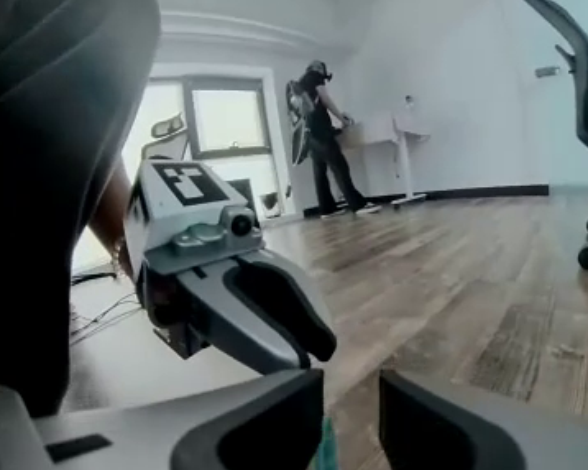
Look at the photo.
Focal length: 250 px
<question>How far away does point column 555, row 143 sit from the point where this was shot? Round it.</question>
<answer>1.2m</answer>
<question>How far away does point column 403, row 281 sit from the point where this was shot? Round it.</question>
<answer>0.6m</answer>
<question>How far away does point column 363, row 444 sit from the point where this was shot? Round it.</question>
<answer>0.2m</answer>
